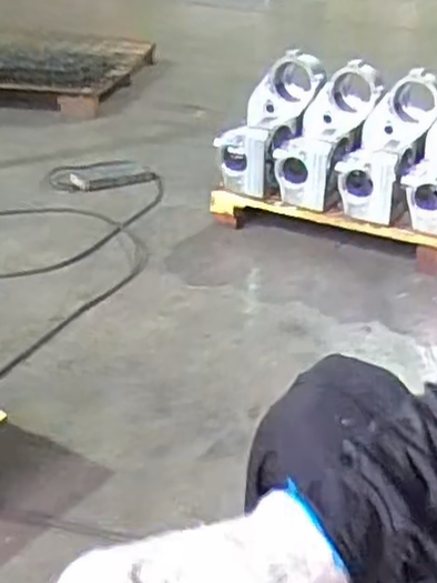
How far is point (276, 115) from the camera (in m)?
1.887
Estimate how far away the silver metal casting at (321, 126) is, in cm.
190.6
